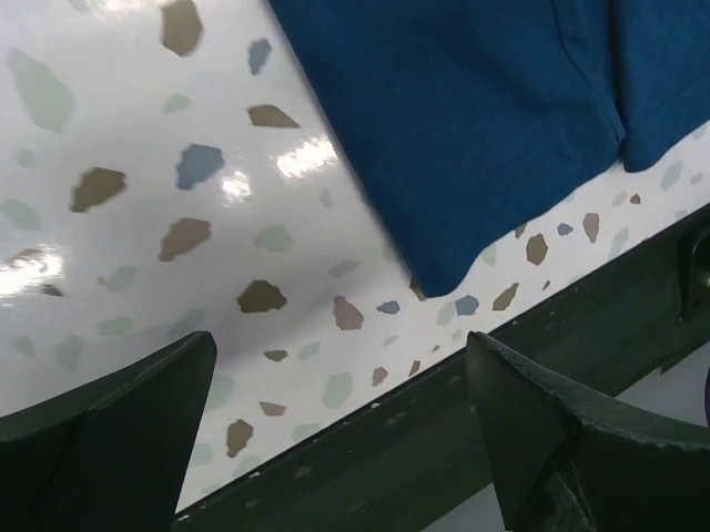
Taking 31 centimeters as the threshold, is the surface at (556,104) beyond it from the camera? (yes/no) no
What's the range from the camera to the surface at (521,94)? 18.7 centimeters
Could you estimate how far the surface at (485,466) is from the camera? 27.7 centimeters
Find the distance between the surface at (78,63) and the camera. 12.4 centimeters
